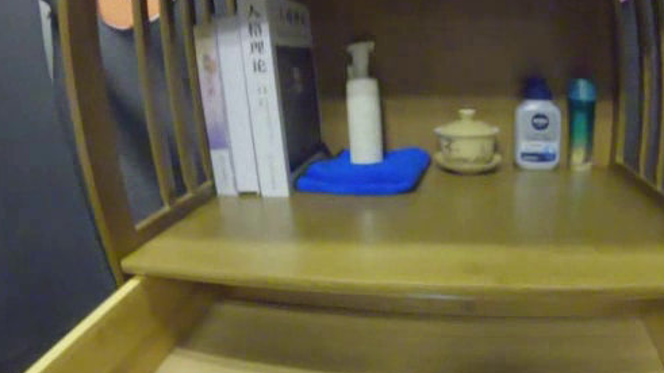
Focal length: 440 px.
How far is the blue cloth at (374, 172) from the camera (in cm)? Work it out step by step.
Real span ~ 15.4 cm
Opposite edges: (300, 177), (425, 169)
Apparent span = sqrt((425 - 300)**2 + (177 - 169)**2) = 125 px
Depth = focal length * real span / apparent span = 440 * 15.4 / 125 = 54.2 cm
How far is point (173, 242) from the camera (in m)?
0.402
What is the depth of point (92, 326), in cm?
31.1
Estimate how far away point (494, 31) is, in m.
0.502
